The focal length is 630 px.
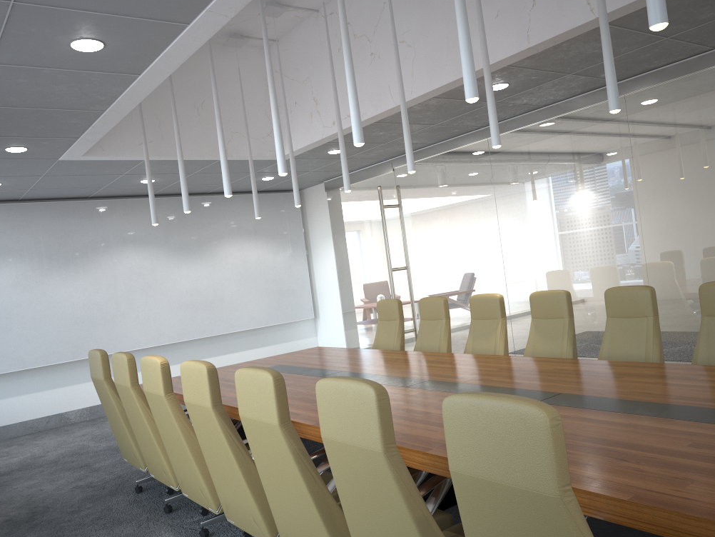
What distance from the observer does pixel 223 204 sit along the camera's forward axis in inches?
449

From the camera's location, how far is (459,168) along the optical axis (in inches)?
355

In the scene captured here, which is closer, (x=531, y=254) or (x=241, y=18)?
(x=241, y=18)

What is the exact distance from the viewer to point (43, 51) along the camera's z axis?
4138 mm

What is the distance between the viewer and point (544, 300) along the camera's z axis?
5920 mm

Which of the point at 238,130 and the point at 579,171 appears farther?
the point at 238,130

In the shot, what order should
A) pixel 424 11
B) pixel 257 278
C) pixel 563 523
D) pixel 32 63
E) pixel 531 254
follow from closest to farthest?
pixel 563 523, pixel 32 63, pixel 424 11, pixel 531 254, pixel 257 278

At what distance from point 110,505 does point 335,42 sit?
18.0 ft

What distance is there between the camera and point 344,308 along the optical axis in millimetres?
11701

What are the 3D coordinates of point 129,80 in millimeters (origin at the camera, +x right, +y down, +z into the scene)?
(-1760, -1451, 4892)

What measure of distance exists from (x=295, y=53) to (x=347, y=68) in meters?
4.43

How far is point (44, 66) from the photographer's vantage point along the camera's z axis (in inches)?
173

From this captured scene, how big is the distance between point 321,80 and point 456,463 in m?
6.47

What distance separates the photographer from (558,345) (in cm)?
577

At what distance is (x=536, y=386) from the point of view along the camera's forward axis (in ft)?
14.0

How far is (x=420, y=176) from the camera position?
381 inches

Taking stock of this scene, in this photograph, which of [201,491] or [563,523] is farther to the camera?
[201,491]

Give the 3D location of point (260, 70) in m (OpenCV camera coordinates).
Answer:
(-1.33, -2.70, 8.63)

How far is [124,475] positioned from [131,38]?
4529 millimetres

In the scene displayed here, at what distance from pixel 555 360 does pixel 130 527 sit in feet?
12.1

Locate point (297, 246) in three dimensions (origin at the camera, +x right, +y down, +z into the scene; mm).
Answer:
(-1154, -435, 12258)

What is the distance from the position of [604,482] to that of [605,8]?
303 centimetres

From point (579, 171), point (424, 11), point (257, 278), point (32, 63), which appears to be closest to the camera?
point (32, 63)
